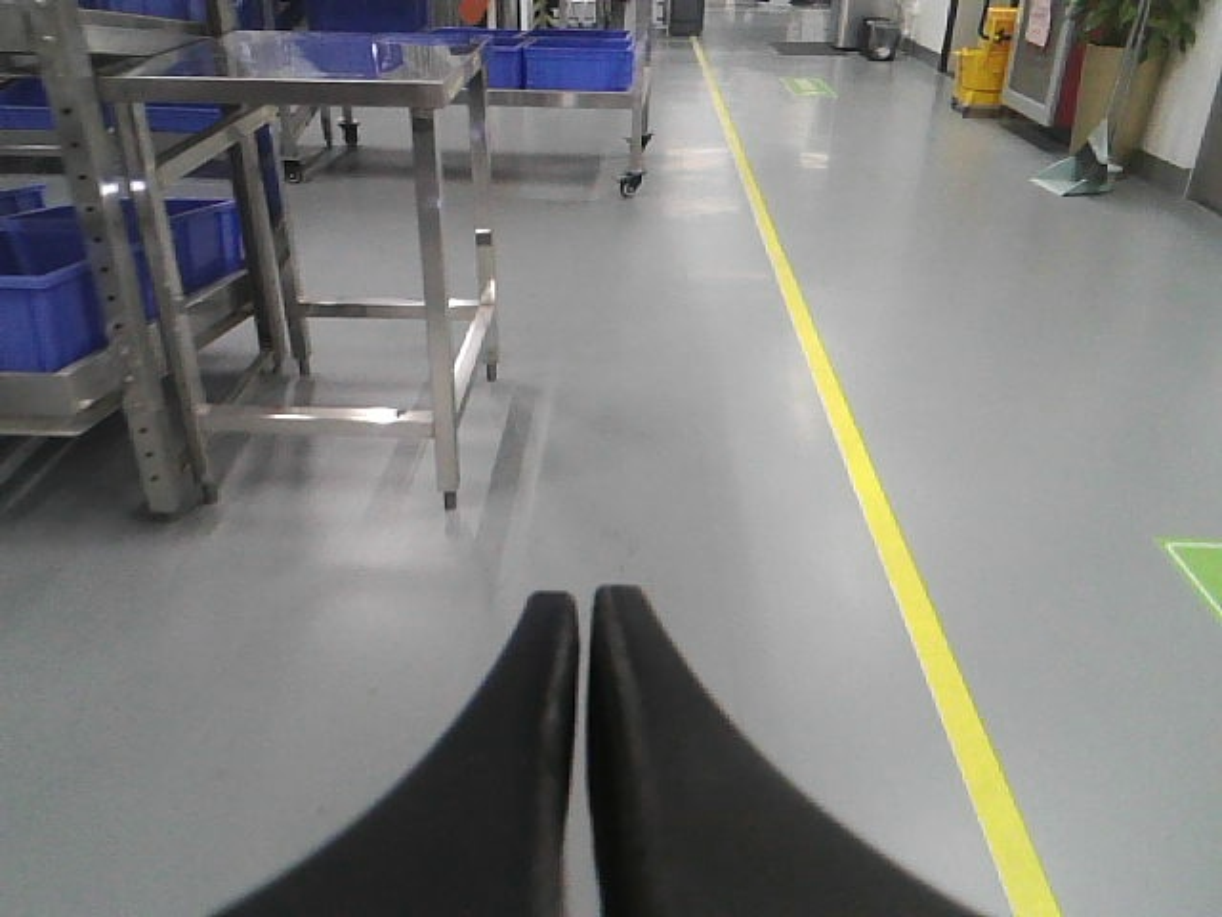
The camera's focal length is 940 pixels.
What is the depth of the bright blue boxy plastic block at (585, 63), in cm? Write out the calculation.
True size ≈ 41.4 cm
Endpoints: (525, 62), (632, 65)
Size in the image = sqrt((632 - 525)^2 + (65 - 62)^2) = 107 px
Distance from the camera = focal length * true size / size in the image = 940 * 41.4 / 107 = 363.7 cm
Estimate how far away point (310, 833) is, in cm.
116.6
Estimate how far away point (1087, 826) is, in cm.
118.8
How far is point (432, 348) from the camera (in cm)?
163.2
